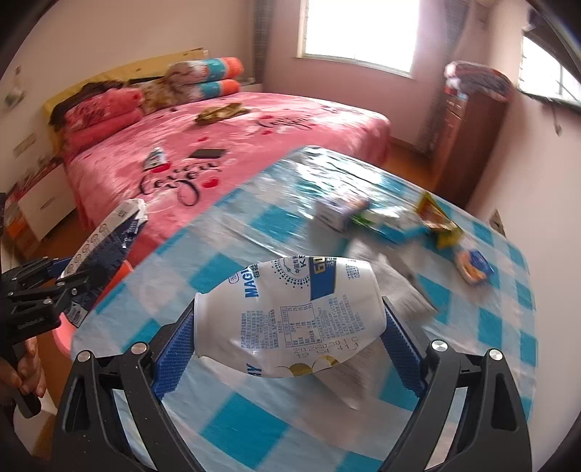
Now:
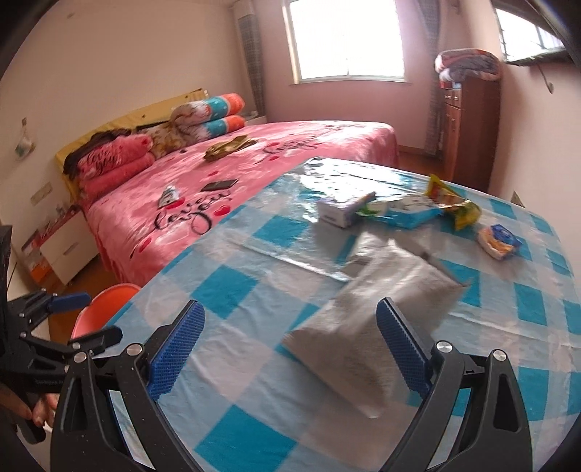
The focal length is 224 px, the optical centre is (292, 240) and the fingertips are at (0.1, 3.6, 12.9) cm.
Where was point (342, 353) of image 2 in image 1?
[333, 353]
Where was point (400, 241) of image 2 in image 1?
[390, 258]
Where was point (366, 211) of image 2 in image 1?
[361, 220]
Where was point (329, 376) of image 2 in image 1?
[319, 371]
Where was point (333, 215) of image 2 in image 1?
[330, 216]
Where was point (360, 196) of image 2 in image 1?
[356, 201]
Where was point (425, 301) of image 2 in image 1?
[405, 318]
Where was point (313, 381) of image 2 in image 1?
[305, 374]
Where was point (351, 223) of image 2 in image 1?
[346, 228]
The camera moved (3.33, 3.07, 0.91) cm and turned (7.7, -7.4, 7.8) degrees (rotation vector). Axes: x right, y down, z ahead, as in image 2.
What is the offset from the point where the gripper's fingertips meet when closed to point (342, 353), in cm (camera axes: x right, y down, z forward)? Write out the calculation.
In image 1: (333, 353)
Lens distortion: too large to triangulate
Depth ≈ 13.2 cm
Right of the camera ≈ 3.3 cm
Down from the camera ≈ 7.5 cm
Offset = (right, down, depth) - fingertips = (3.3, 7.5, 13.2) - (0.1, 3.6, 12.9) = (3.2, 3.9, 0.3) cm
If I closed now, would that point be between the fingertips? no
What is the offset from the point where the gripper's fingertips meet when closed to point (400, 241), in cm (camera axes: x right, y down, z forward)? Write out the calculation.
In image 1: (390, 258)
Lens distortion: small
With the camera's turn undone = (390, 258) rotated by (-7.7, 7.4, -7.8) degrees = (433, 274)
Parallax in x = 433 - 400 = 33 px
Pixels from centre = 433 - 292 = 141 px
Depth = (focal length · move right - pixels from centre · move ahead) / parallax = (224 · 3.33 - 141 · 0.91) / 33 = (745.92 - 128.31) / 33 = 617.61 / 33 = 18.7 cm
Right of the camera ≈ 9.8 cm
Down from the camera ≈ 0.1 cm
Offset = (right, down, depth) - fingertips = (9.8, 0.1, 18.7) - (0.1, 3.6, 12.9) = (9.7, -3.5, 5.8) cm
If I closed now, would that point be between the fingertips? no
